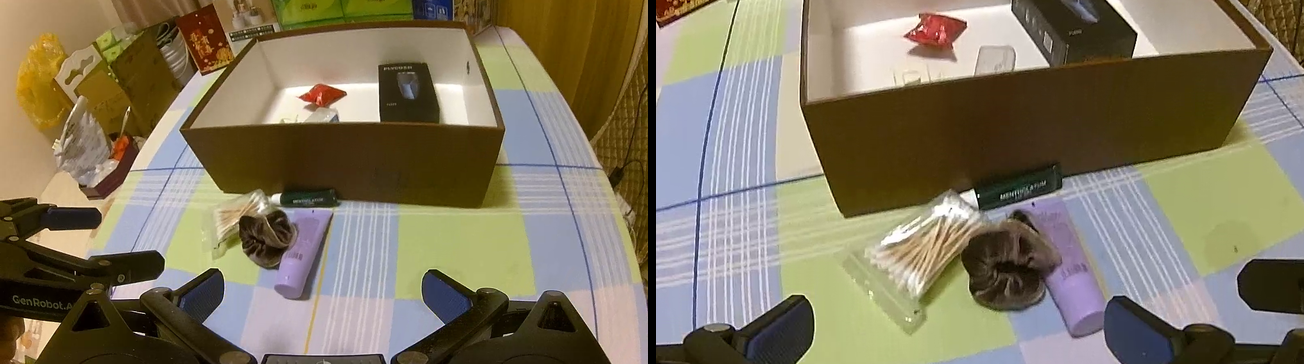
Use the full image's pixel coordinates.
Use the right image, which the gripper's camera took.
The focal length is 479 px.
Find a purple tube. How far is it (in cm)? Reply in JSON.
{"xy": [1072, 272], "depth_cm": 29.3}
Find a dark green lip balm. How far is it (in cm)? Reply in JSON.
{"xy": [1019, 186], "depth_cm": 34.9}
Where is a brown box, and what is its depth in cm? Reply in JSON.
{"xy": [1034, 124], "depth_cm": 30.9}
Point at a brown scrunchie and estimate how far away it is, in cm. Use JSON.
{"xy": [1008, 272], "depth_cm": 29.6}
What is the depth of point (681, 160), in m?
0.384
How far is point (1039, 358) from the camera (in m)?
0.285
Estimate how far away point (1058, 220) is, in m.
0.335
